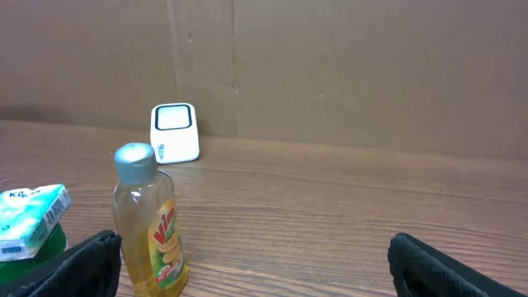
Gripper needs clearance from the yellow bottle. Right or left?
Right.
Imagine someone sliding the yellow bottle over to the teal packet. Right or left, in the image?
Left.
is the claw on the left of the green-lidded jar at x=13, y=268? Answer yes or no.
No.
